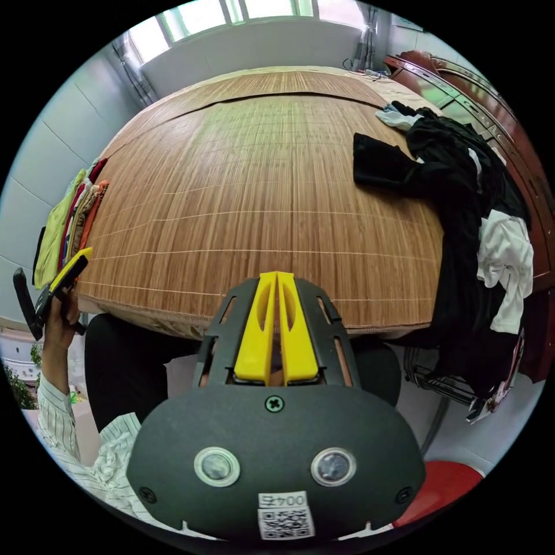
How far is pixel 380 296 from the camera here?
0.600 feet

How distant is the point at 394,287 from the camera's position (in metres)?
0.183
